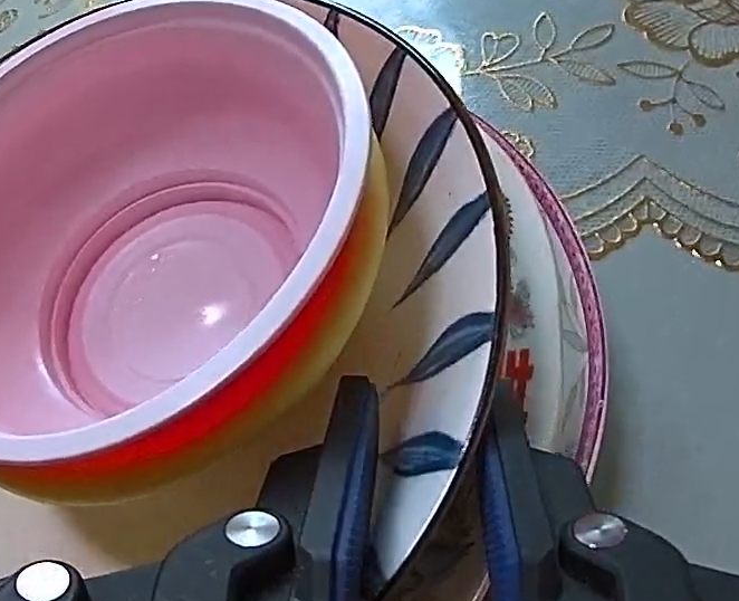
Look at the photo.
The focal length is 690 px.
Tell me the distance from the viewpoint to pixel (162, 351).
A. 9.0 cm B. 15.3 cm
B. 15.3 cm
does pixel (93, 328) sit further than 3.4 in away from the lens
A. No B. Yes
B. Yes
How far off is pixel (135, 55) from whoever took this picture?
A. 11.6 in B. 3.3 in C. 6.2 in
C. 6.2 in
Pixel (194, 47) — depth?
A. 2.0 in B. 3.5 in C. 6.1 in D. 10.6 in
C. 6.1 in
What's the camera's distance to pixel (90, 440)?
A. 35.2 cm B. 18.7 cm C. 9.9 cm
C. 9.9 cm
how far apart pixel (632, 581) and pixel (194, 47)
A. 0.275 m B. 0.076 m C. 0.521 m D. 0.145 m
D. 0.145 m
